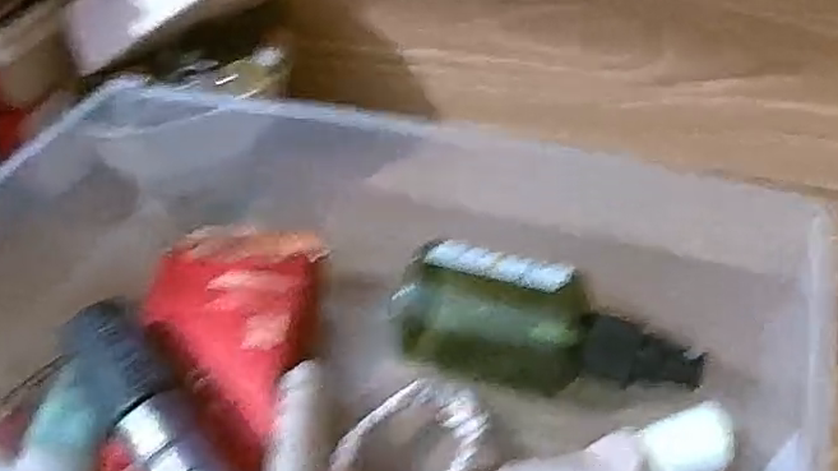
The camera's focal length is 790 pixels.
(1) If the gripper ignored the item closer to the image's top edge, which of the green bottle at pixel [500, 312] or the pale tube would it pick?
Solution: The pale tube.
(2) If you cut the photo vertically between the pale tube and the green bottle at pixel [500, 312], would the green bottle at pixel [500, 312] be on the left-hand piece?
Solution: Yes.
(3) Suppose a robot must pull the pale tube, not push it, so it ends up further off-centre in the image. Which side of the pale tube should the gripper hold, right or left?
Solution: Right.
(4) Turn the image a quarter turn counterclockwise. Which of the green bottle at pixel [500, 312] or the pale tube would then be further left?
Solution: The green bottle.
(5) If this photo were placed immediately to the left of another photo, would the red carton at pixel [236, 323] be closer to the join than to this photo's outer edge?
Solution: No.
